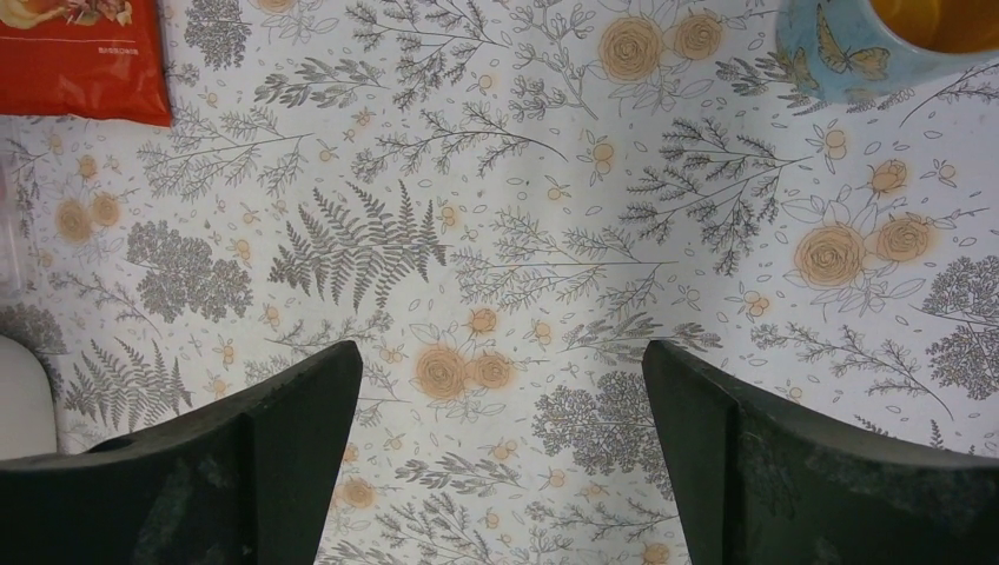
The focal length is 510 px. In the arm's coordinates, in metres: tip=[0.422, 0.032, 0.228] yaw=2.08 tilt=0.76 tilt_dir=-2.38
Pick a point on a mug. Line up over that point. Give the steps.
Mug: at (847, 59)
Where the gripper would land: (577, 271)
Error right in the image ≈ 0.131 m
Error up in the image ≈ 0.109 m
Image right, in the arm's axes = (cos(yaw), sin(yaw)) = (cos(2.08), sin(2.08)) = (-0.487, 0.873)
Image up, in the arm's axes = (-sin(yaw), cos(yaw)) = (-0.873, -0.487)
Move = error right · image right + error up · image up = 0.131 · (-0.487, 0.873) + 0.109 · (-0.873, -0.487) = (-0.159, 0.061) m
Goal = tip + move = (0.422, 0.032) + (-0.159, 0.061) = (0.263, 0.093) m
Distance to move = √((-0.159)² + 0.061²) = 0.170 m
Lined up before the move (within 0.02 m)? 0.170 ≥ 0.02, so no
